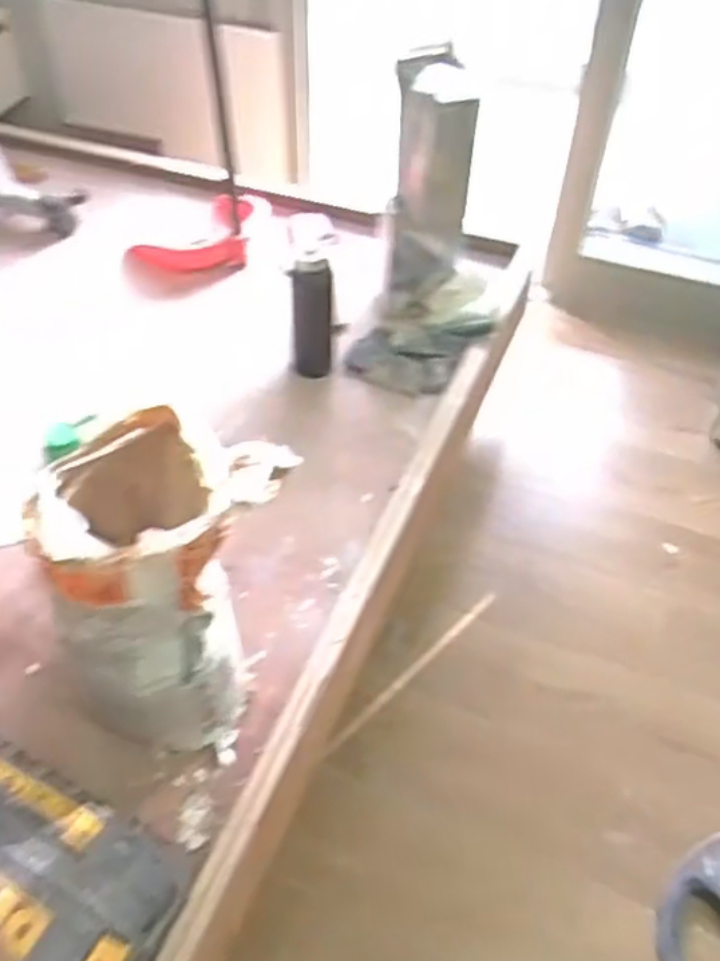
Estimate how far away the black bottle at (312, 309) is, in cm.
155.7
